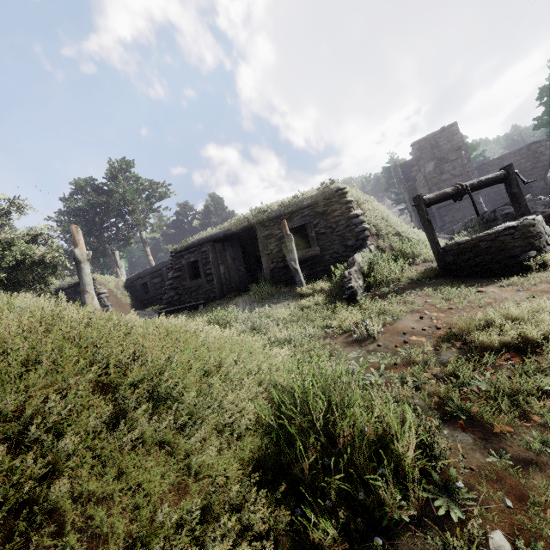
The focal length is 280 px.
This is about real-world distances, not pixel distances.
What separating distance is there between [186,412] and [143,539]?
0.70 metres

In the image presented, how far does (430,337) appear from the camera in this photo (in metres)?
3.71

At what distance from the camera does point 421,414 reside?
7.54 feet

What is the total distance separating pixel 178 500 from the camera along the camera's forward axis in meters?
1.60

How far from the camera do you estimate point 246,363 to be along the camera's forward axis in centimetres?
312

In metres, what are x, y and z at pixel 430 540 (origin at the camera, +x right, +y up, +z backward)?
(0.86, -1.47, -1.52)

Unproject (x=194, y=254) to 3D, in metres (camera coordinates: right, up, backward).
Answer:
(-3.64, 0.91, -12.45)

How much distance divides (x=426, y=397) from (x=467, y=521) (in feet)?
4.02

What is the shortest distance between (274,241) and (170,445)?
29.0 ft

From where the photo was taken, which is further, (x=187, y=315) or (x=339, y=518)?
(x=187, y=315)

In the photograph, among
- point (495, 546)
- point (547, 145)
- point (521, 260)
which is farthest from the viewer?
point (547, 145)

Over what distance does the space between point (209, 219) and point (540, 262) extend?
48.8 m

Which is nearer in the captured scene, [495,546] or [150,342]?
[495,546]

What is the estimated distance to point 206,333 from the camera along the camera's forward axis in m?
3.23

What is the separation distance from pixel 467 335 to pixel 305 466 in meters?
2.53

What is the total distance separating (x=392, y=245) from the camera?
30.8 ft

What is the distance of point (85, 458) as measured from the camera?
4.76 feet

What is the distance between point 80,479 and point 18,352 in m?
0.88

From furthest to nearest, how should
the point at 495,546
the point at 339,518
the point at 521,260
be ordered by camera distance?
the point at 521,260 > the point at 339,518 > the point at 495,546

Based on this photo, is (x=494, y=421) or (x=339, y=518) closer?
(x=339, y=518)

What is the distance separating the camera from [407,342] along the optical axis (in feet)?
12.2

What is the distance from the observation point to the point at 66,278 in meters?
14.5

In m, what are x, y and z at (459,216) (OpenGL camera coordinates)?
(13.93, 4.38, -20.78)
